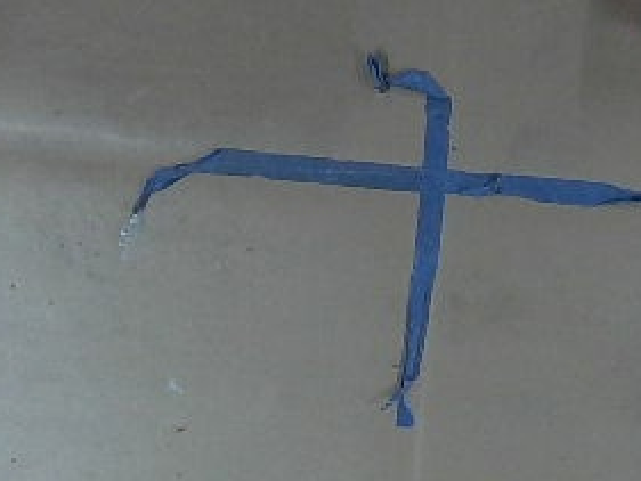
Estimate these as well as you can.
range to point (414, 347) - 43 centimeters
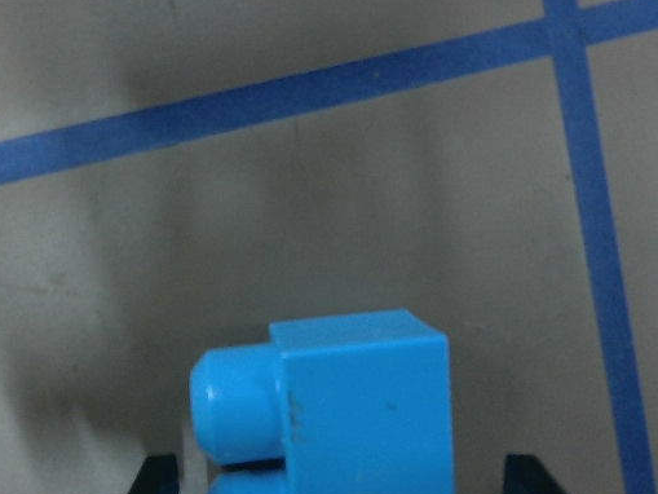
range to point (442, 395) - 13 centimeters
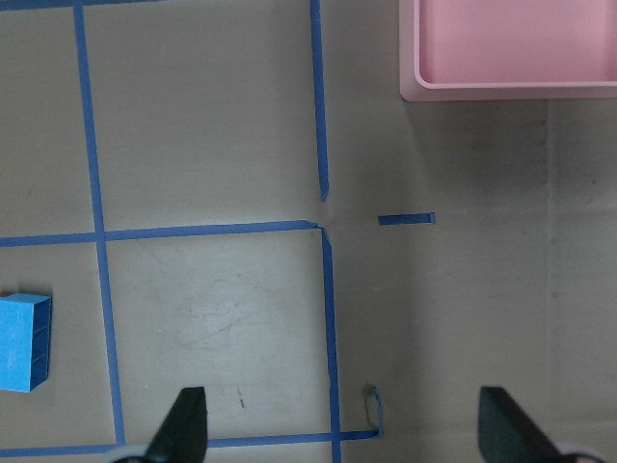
range to point (169, 77) - 46 centimeters
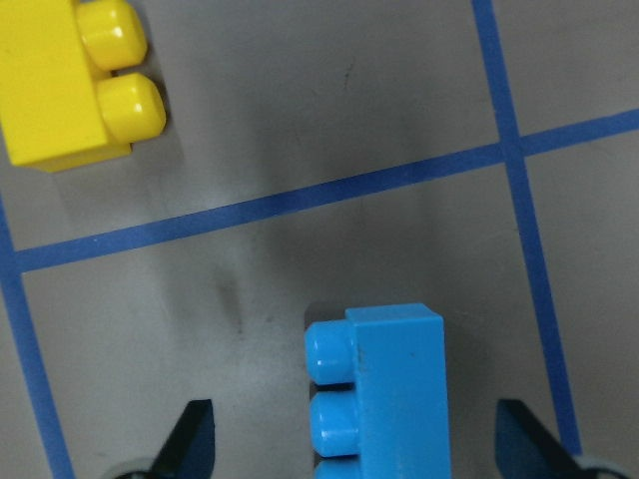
range to the yellow brick at (71, 86) - 18 centimeters
